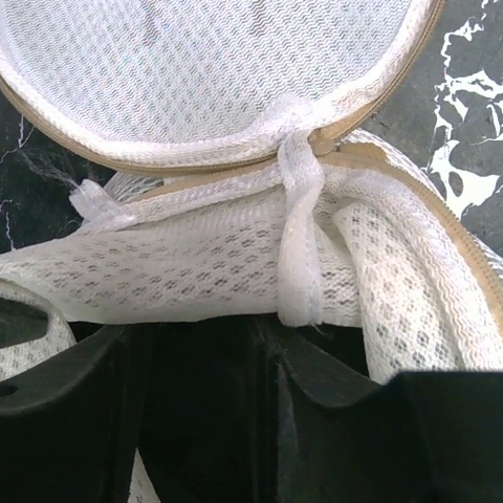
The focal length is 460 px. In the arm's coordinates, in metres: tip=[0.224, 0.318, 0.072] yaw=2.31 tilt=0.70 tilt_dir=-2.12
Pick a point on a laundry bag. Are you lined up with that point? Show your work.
Laundry bag: at (265, 212)
Spot straight below the gripper: (228, 269)
Offset right in the picture ≈ 0.024 m
Offset up in the picture ≈ 0.034 m
Picture right, in the arm's axes = (cos(yaw), sin(yaw)) = (cos(2.31), sin(2.31)) = (-0.674, 0.739)
Picture up, in the arm's axes = (-sin(yaw), cos(yaw)) = (-0.739, -0.674)
Move = offset right × picture right + offset up × picture up = 0.024 × (-0.674, 0.739) + 0.034 × (-0.739, -0.674) = (-0.041, -0.005) m
Target = tip + move = (0.224, 0.318) + (-0.041, -0.005) = (0.183, 0.313) m
Length of the move = √((-0.041)² + (-0.005)²) = 0.041 m
Lined up (within 0.02 m)? 0.041 ≥ 0.02, so no
